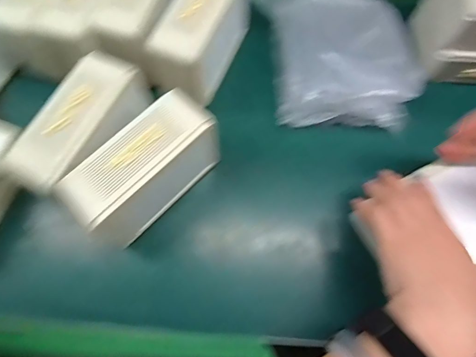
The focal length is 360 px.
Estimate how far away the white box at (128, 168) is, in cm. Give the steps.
Opposite edges: (79, 224), (211, 114)
Physical span: about 17.3 cm
Apparent span = sqrt((211 - 79)^2 + (224 - 114)^2) = 172 px
Distance from the camera = focal length * physical span / apparent span = 360 * 17.3 / 172 = 36.2 cm
